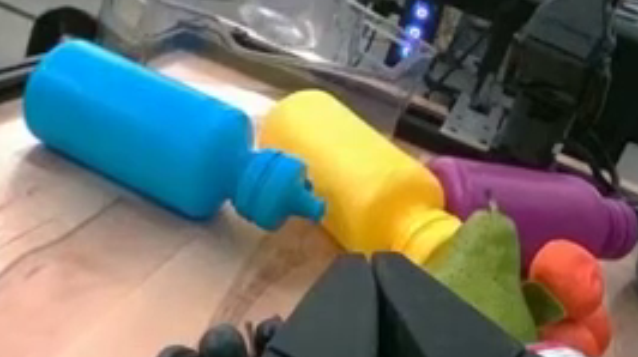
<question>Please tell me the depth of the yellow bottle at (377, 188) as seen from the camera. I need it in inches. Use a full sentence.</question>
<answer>Seen from the camera, the yellow bottle at (377, 188) lies at a depth of 18.4 inches.</answer>
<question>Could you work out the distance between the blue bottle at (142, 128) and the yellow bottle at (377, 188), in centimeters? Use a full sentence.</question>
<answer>As the crow flies, the blue bottle at (142, 128) to the yellow bottle at (377, 188) is 14.6 centimeters.</answer>
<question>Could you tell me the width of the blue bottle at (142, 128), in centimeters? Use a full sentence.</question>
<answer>The width across the blue bottle at (142, 128) works out to 7.2 centimeters.</answer>
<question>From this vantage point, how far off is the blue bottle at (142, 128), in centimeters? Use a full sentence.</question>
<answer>The blue bottle at (142, 128) appears at a camera distance of 46.7 centimeters.</answer>
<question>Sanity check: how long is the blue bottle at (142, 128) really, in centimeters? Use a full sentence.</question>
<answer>In the real world, the longest dimension of the blue bottle at (142, 128) is about 19.7 centimeters.</answer>
